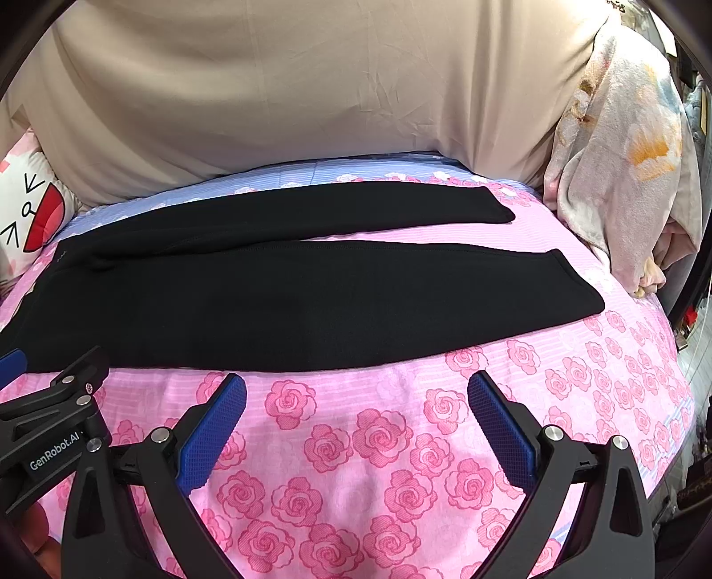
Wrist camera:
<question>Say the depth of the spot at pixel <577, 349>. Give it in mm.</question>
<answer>Approx. 211 mm</answer>
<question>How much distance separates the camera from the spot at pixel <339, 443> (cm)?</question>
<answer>Approx. 15.7 cm</answer>
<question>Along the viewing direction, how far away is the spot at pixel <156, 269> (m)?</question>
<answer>Approx. 0.262 m</answer>
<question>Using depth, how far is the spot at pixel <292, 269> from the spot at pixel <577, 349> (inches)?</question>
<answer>Approx. 12.0 in</answer>
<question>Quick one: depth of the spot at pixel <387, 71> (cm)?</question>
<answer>Approx. 34.0 cm</answer>
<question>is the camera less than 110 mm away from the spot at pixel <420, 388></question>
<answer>No</answer>
